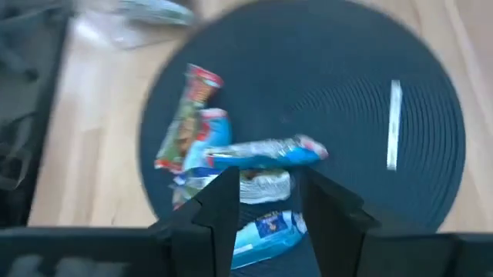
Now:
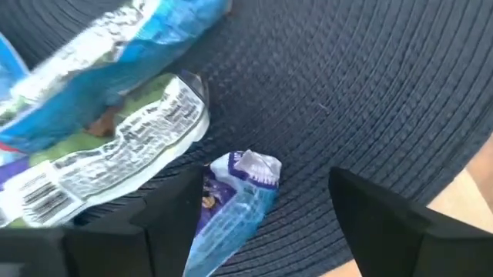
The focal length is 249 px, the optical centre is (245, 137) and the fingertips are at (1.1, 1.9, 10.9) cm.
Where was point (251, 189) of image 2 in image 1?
[294, 230]
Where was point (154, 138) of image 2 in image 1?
[266, 190]
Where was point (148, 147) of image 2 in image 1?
[262, 191]
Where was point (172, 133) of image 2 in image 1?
[274, 191]
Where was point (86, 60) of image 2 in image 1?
[264, 153]
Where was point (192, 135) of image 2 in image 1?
[281, 195]
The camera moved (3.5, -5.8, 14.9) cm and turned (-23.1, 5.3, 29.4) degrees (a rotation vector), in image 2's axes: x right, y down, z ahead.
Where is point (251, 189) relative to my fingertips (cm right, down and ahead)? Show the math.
Match in image 1: (294, 230)
Lens distortion: small
Without the rotation = (294, 230) rotated by (23.1, -5.3, -29.4) degrees = (282, 101)
Disparity in y = 101 - 189 = -88 px
Pixels from centre = 101 - 137 = -36 px
Depth = (focal length × move down - pixels from centre × move ahead) / disparity = (249 × (-5.8) - (-36) × 14.9) / (-88) = (-1444.2 - (-536.4)) / (-88) = -907.8 / (-88) = 10.3 cm
Right of the camera = (x - centre x) × depth / focal length = (251 - 245) × 10.3 / 249 = 0.2 cm
Down from the camera = (y - centre y) × depth / focal length = (189 - 137) × 10.3 / 249 = 2.2 cm
Offset = (right, down, depth) - fingertips = (0.2, 2.2, 10.3) - (1.1, 1.9, 10.9) = (-0.9, 0.3, -0.6) cm
Would closing now pinch that exact spot? yes
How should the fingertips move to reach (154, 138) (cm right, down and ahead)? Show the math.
Match in image 1: (266, 190)
Lens distortion: small
Without the rotation = (266, 190) rotated by (23.1, -5.3, -29.4) degrees = (241, 81)
Disparity in x = 241 - 154 = 87 px
Pixels from centre = 241 - 245 = -4 px
Depth = (focal length × move right - pixels from centre × move ahead) / disparity = (249 × 3.5 - (-4) × 14.9) / 87 = (871.5 - (-59.6)) / 87 = 931.1 / 87 = 10.7 cm
Right of the camera = (x - centre x) × depth / focal length = (154 - 245) × 10.7 / 249 = -3.9 cm
Down from the camera = (y - centre y) × depth / focal length = (138 - 137) × 10.7 / 249 = 0.0 cm
Offset = (right, down, depth) - fingertips = (-3.9, 0.0, 10.7) - (1.1, 1.9, 10.9) = (-5.0, -1.9, -0.2) cm
Would closing now pinch that exact spot? maybe
